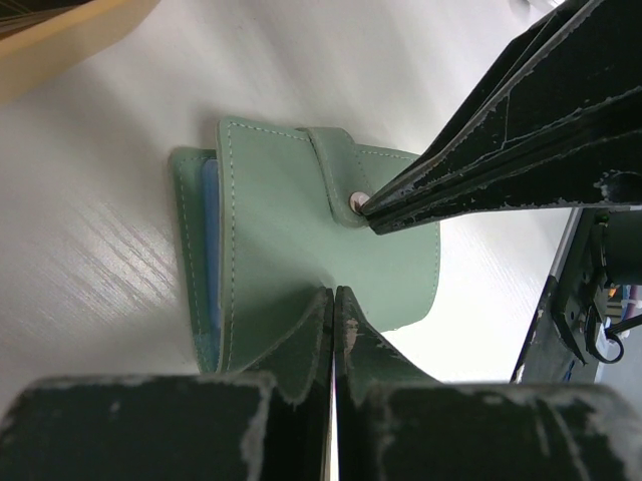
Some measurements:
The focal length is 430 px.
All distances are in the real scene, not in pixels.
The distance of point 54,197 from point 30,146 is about 14 millimeters.
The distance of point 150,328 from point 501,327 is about 211 millimeters.
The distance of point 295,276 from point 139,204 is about 51 millimeters.
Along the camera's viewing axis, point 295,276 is 140 millimeters out.
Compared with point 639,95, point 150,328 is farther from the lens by 54 millimeters.
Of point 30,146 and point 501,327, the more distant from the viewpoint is point 501,327.
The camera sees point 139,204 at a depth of 129 millimeters.
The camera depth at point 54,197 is 115 millimeters.
